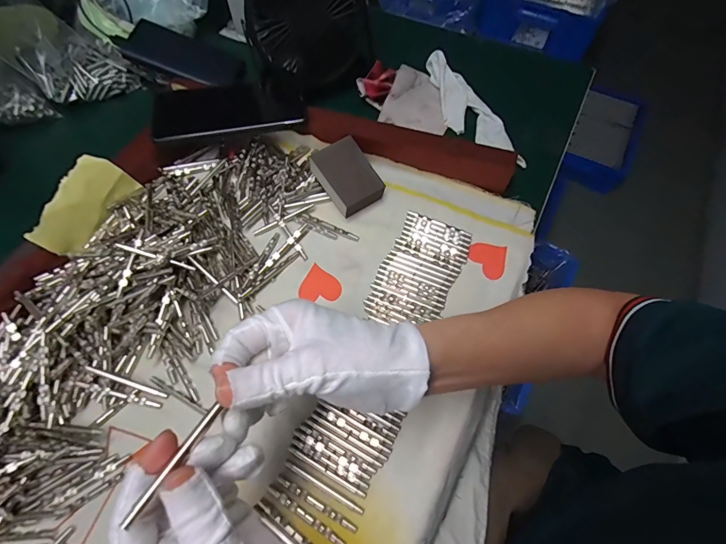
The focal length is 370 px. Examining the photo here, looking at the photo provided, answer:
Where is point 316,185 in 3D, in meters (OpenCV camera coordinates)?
(-0.049, -0.092, 0.400)

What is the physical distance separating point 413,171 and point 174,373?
1.005 feet

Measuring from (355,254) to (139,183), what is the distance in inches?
9.44

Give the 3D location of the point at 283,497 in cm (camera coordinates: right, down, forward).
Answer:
(-6.0, 16.9, 27.3)

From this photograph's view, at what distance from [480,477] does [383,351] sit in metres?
0.26

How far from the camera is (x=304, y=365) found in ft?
0.61

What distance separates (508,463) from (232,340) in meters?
0.36

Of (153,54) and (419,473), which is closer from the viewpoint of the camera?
(419,473)

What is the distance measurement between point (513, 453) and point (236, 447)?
1.215 feet

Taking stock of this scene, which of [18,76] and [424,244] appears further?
[18,76]

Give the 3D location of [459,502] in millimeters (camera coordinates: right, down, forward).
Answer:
(92, 219, 346)

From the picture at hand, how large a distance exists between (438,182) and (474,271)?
110 millimetres

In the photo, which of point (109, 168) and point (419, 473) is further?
point (109, 168)

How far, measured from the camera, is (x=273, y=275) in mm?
359

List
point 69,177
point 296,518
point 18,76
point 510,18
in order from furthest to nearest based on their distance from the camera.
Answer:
point 510,18 → point 18,76 → point 69,177 → point 296,518

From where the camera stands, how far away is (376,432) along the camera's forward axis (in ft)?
0.95

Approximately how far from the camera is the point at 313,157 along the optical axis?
37.8cm

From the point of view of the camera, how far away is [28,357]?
0.983 ft

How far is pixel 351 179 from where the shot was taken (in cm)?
37.5

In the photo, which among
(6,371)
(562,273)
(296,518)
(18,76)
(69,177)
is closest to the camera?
(296,518)

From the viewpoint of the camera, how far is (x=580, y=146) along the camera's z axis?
143.1cm

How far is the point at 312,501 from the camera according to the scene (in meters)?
0.27

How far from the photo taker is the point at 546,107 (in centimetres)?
45.5
